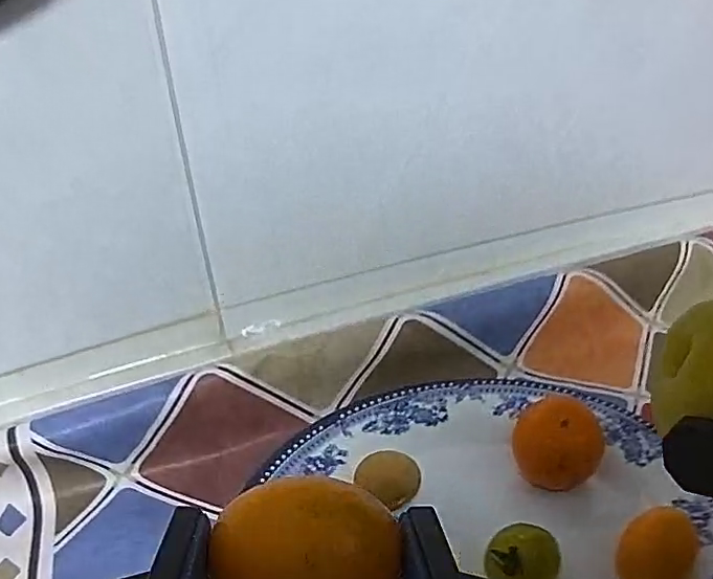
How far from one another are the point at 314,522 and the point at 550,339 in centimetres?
29.0

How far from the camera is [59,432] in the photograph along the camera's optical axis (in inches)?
11.20

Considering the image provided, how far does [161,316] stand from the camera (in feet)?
1.045

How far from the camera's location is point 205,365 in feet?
1.027

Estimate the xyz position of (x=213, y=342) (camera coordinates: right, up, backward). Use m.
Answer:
(-0.074, -0.027, -0.328)

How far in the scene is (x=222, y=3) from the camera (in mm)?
269

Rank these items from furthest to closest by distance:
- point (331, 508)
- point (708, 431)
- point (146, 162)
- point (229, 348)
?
1. point (229, 348)
2. point (146, 162)
3. point (708, 431)
4. point (331, 508)

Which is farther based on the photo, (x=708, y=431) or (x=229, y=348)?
(x=229, y=348)

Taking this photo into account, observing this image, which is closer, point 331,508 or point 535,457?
point 331,508

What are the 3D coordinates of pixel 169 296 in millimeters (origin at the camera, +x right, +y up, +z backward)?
(-95, -3, -316)

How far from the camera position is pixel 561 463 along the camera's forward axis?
0.852 feet

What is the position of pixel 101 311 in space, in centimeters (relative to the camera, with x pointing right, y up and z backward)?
(-12.7, -0.9, -30.4)

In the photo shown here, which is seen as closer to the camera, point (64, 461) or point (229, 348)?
point (64, 461)

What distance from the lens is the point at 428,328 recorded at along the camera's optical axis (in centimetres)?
34.2

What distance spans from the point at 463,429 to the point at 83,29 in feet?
0.849

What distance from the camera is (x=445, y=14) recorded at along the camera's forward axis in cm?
31.0

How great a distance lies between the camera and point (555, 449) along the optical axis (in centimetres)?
26.0

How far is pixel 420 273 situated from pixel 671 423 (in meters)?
0.228

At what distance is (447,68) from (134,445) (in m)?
0.251

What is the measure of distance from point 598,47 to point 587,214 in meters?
0.108

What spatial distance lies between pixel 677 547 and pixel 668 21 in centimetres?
32.5

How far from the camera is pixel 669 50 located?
373mm

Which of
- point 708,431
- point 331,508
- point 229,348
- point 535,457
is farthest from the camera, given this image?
point 229,348
